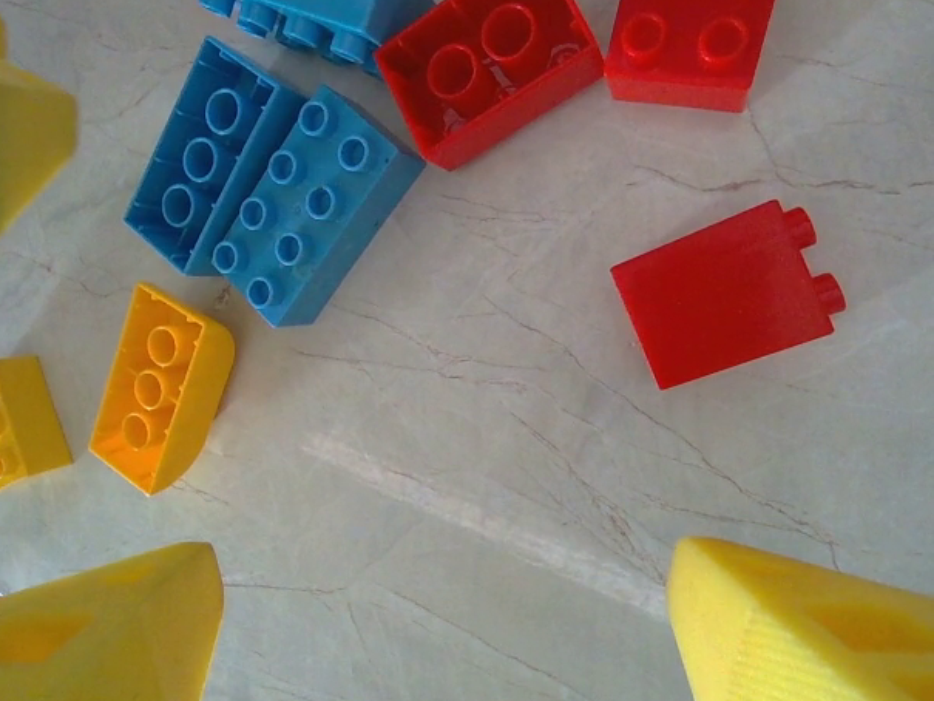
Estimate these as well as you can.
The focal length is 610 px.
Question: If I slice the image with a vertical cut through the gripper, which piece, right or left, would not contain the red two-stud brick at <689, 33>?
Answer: left

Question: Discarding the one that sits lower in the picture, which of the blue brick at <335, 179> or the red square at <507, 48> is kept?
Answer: the red square

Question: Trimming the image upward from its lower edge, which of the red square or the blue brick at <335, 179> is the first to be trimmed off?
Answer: the blue brick

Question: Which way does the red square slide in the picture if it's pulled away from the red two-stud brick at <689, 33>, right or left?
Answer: left

